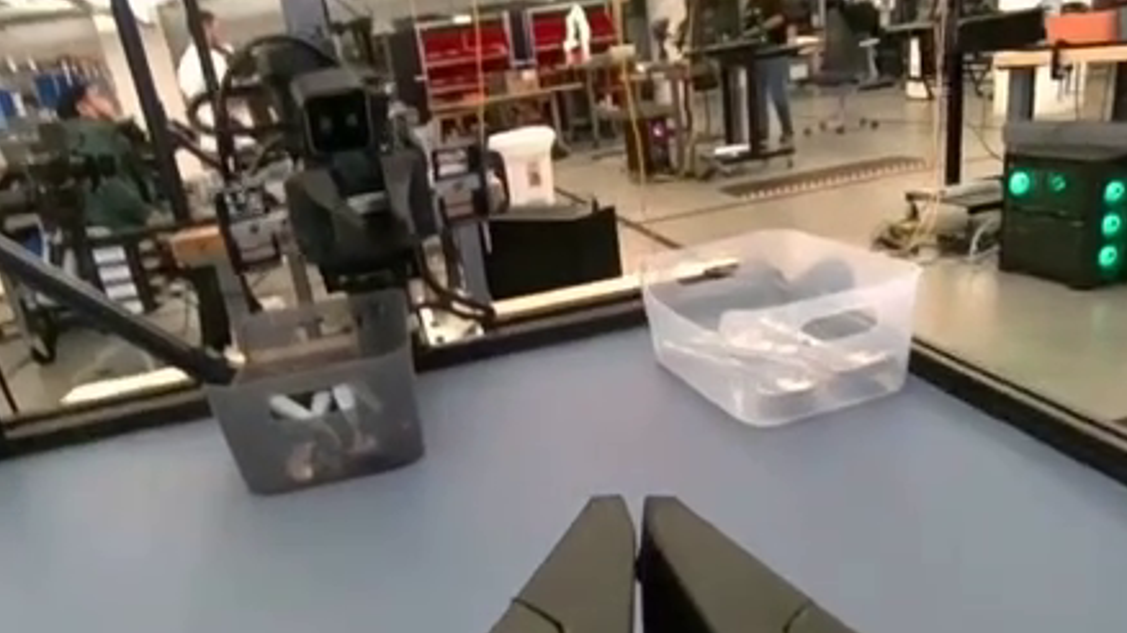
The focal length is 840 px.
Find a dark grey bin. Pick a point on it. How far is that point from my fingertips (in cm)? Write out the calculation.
Where the fingertips would meet: at (630, 549), depth ≈ 10.9 cm
Dark grey bin: at (302, 446), depth ≈ 55.1 cm
Forward = object depth - fingertip depth = 55.1 - 10.9 = 44.2 cm
Right of the fingertips ≈ -17.2 cm
Down from the fingertips ≈ 0.8 cm
Straight-line distance = √(forward² + right² + down²) = √(44.2² + (-17.2)² + 0.8²) = 47.4 cm
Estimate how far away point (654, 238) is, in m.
3.972
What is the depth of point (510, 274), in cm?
250.8
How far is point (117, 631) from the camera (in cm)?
44.4
